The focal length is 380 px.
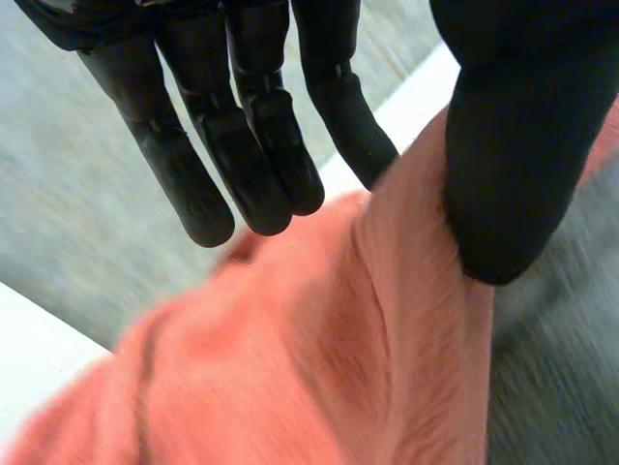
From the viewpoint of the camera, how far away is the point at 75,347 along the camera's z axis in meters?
0.451

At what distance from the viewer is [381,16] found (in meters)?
0.530

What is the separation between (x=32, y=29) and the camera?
1.361 ft

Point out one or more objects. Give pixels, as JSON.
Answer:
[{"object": "orange towel", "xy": [319, 367]}, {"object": "grey towel", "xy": [565, 338]}]

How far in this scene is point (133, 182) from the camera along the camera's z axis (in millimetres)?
478

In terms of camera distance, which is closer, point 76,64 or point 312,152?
point 76,64

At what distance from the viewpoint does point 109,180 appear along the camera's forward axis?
1.538 ft

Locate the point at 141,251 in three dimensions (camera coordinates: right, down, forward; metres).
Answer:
(-0.222, 0.021, 0.498)

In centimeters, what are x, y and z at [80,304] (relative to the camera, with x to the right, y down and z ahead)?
(-29.8, 8.9, 48.8)

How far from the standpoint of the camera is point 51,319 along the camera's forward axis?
18.05 inches

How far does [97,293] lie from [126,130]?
21.2 cm

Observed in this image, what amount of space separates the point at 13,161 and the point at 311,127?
1.197 ft

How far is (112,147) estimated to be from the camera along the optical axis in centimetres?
46.2

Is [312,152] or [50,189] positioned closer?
[50,189]

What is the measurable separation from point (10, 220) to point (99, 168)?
0.117 m

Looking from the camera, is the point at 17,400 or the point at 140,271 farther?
the point at 140,271

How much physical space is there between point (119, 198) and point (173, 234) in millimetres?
80

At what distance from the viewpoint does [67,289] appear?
0.480 meters
